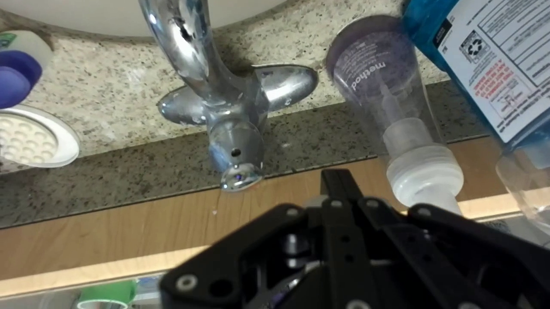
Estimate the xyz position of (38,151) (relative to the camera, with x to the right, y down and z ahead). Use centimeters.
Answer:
(-25.1, -0.4, 33.1)

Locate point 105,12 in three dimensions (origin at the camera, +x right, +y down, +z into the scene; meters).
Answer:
(-0.143, -0.119, 0.263)

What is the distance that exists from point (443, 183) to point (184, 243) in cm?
20.5

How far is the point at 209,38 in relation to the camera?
0.641 ft

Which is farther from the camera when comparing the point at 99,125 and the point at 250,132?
the point at 99,125

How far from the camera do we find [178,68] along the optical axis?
19.9 cm

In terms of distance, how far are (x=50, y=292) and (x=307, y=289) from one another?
31.6 cm

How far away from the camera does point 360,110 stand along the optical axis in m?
0.258

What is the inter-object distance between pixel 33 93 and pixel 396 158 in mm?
321

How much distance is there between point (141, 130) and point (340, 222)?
286 millimetres

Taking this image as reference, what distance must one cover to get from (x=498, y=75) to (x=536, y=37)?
0.075 ft

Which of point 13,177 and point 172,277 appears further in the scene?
point 13,177

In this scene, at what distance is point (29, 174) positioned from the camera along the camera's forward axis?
0.362m

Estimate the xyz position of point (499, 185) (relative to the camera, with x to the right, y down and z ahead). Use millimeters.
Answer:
(177, 24, 252)

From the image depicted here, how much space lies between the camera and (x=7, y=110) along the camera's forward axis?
0.298 metres

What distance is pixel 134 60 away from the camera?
0.275m

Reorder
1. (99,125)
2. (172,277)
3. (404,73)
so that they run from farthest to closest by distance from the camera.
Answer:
(99,125) > (404,73) > (172,277)

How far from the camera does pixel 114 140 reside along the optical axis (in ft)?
1.133

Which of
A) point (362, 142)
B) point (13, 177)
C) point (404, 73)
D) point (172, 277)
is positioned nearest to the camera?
point (172, 277)

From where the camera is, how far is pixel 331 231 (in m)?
0.101

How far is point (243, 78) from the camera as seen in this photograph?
10.19 inches

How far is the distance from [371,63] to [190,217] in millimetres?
202

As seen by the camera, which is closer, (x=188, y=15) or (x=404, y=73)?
(x=188, y=15)
